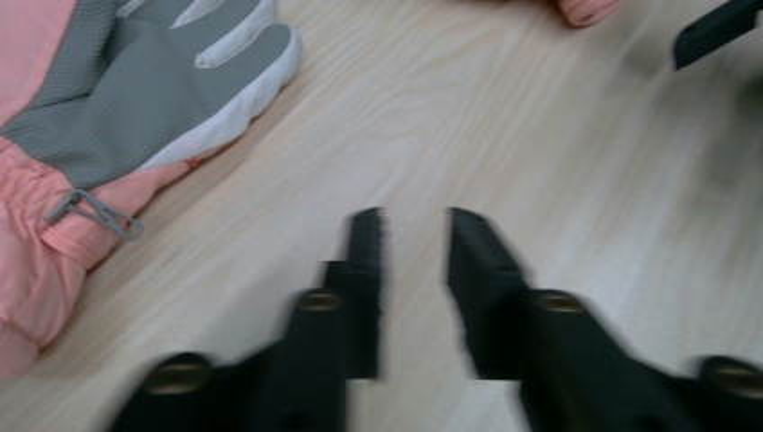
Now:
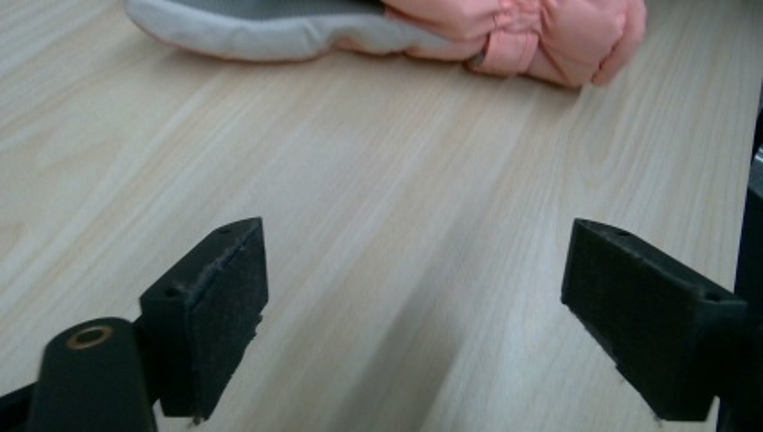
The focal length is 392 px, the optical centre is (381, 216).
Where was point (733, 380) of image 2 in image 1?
on the gripper
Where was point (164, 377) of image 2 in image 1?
on the gripper
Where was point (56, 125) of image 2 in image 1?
[235, 254]
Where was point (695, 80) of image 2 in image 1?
out of view
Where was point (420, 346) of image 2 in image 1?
out of view
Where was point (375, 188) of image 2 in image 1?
hidden
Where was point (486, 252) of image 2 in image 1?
hidden
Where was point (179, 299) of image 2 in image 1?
on the gripper
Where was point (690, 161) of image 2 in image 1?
out of view
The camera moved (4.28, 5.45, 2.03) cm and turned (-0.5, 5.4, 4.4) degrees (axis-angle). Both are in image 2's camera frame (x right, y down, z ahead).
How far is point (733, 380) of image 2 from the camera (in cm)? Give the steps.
Same point in image 1: it moves with the camera, so can't triangulate
Depth ≈ 6.3 cm
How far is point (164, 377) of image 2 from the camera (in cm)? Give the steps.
Same point in image 1: it moves with the camera, so can't triangulate
Depth ≈ 6.3 cm
